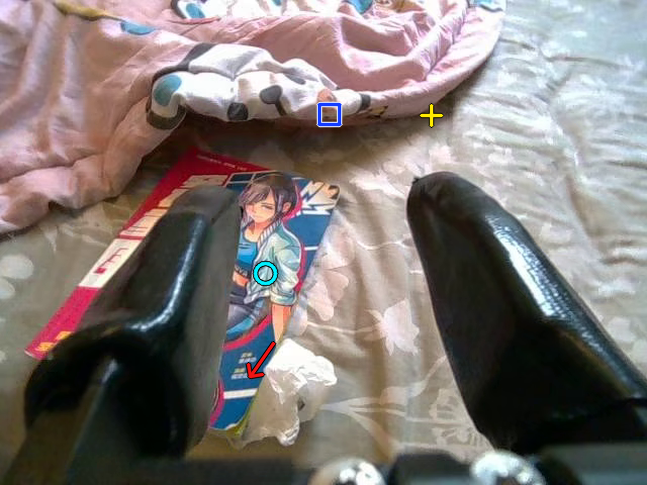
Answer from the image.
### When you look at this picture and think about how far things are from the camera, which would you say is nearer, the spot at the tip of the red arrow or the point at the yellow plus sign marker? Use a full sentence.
Of the point at the yellow plus sign marker and the spot at the tip of the red arrow, the one nearer the lens is the spot at the tip of the red arrow.

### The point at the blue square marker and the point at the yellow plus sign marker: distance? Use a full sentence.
The direct distance between the point at the blue square marker and the point at the yellow plus sign marker works out to 14.2 cm.

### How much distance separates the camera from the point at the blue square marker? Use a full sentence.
From the lens, the point at the blue square marker is about 34.3 cm away.

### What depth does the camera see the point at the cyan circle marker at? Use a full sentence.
The point at the cyan circle marker has a depth from the camera of 29.1 cm.

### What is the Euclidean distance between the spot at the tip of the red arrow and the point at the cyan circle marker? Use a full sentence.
Between the spot at the tip of the red arrow and the point at the cyan circle marker, the distance is 7.4 cm.

